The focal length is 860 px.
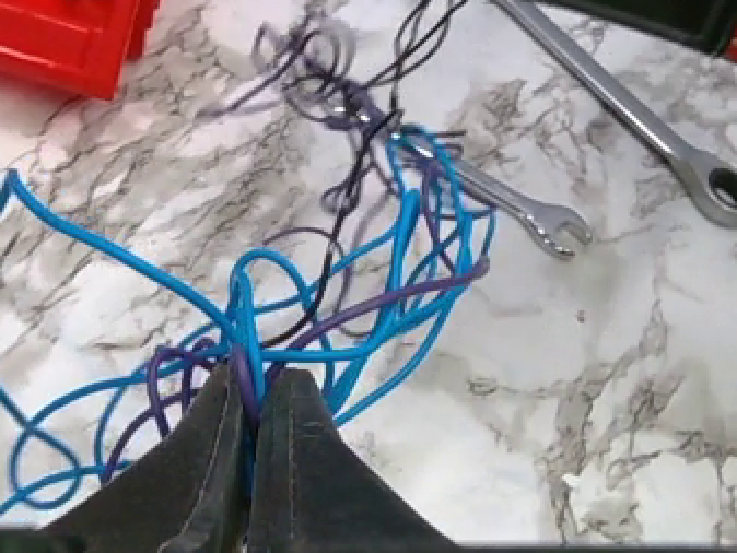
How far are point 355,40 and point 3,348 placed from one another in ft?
0.83

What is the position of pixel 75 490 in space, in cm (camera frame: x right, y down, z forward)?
(-10.1, 7.4, 28.6)

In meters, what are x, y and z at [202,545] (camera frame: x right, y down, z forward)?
(-0.015, 0.024, 0.074)

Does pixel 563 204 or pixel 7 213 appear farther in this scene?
pixel 563 204

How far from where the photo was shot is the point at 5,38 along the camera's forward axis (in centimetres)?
34.1

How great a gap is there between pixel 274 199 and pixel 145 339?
0.09 metres

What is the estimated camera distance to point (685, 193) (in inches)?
18.63

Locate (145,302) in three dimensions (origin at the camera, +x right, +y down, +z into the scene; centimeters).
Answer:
(-8.9, 1.0, 33.4)

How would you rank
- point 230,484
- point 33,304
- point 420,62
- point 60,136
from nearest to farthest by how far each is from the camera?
point 230,484 → point 33,304 → point 60,136 → point 420,62

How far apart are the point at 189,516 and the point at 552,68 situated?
0.46m

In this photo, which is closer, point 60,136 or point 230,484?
point 230,484

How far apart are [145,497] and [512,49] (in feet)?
1.49

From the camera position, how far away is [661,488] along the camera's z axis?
362mm

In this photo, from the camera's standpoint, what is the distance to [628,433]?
372 mm

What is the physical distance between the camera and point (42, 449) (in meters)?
0.29

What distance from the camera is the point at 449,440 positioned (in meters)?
0.34

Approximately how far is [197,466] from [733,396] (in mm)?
359

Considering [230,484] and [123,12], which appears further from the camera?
[123,12]

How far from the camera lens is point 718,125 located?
51.8cm

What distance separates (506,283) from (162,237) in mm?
156

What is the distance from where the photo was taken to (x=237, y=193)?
379 mm

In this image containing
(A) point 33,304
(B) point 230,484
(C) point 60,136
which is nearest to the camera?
(B) point 230,484

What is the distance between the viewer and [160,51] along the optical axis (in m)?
0.41
